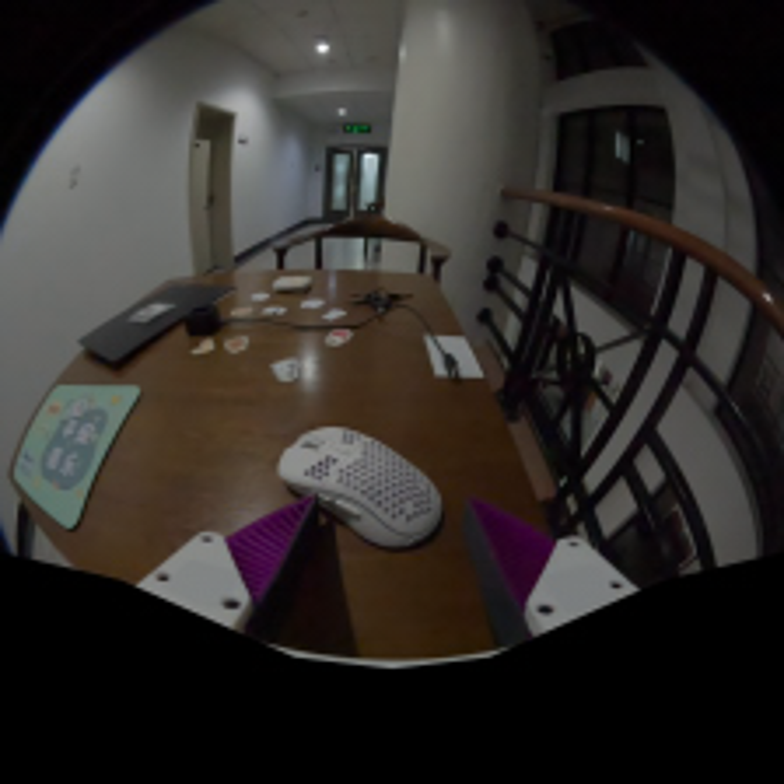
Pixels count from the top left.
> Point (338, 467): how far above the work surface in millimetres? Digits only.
38
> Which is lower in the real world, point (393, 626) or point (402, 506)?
point (393, 626)
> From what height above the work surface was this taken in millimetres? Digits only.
194
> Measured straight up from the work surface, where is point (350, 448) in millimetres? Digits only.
38
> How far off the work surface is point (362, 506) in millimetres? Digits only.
28
